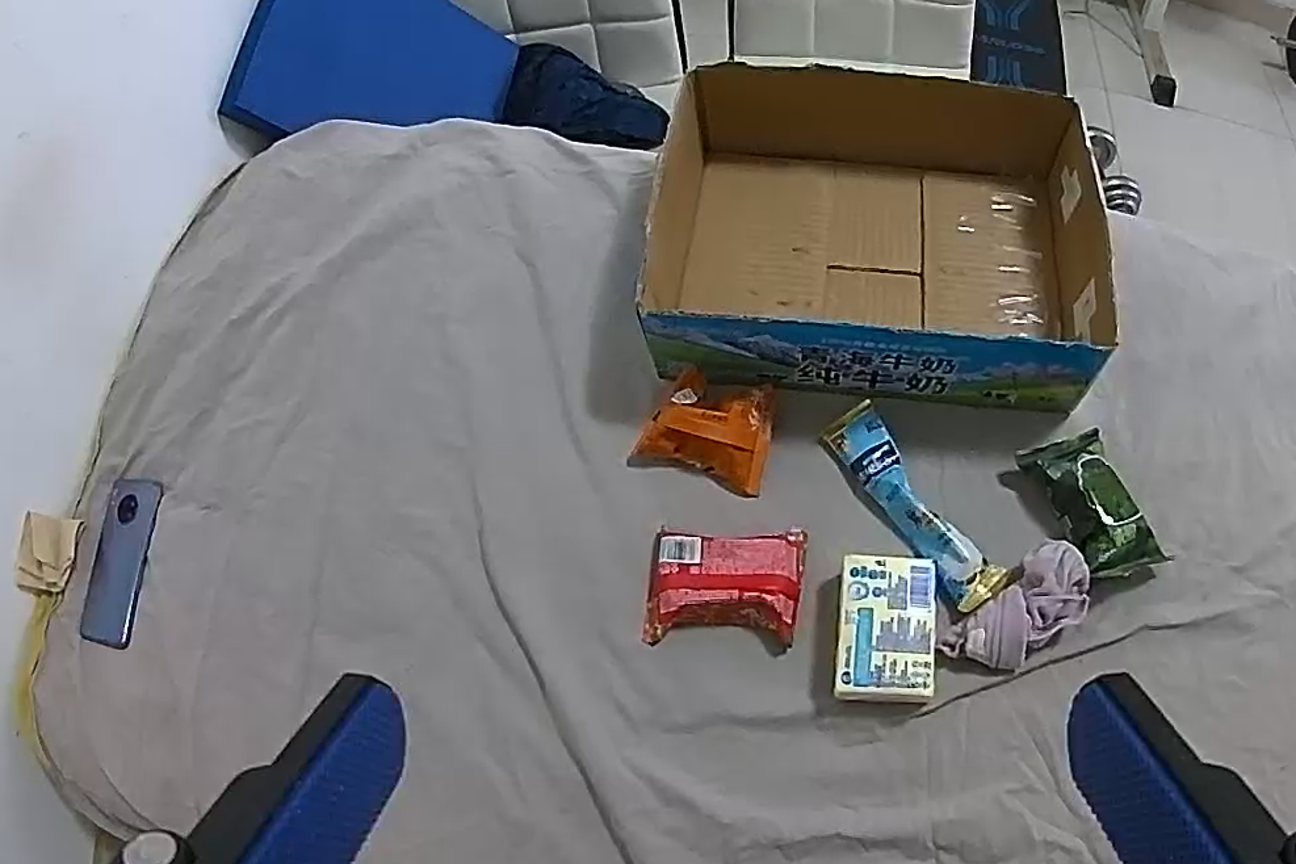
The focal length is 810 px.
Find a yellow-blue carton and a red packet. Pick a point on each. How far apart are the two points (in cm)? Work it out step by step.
Yellow-blue carton: pixel (886, 626), depth ≈ 49.1 cm
Red packet: pixel (724, 584), depth ≈ 52.5 cm
Offset across the image ≈ 10.5 cm
Depth offset = 52.5 − 49.1 = 3.4 cm
Distance = √(offset across the image² + depth offset²) = √(10.5² + 3.4²) = 11.0 cm
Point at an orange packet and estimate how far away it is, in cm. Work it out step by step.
Pixel: (709, 435)
Edge pixels: (652, 416), (770, 447)
Size in pixels = √((770 − 652)² + (447 − 416)²) = 122 px
Real size ≈ 8.7 cm
Depth = focal length × real size ÷ size in pixels = 810 × 8.7 ÷ 122 = 57.8 cm
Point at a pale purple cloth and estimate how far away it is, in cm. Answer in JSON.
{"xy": [1030, 603], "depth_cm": 49.3}
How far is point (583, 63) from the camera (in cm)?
114.8
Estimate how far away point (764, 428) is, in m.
0.582
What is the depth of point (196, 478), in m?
0.593
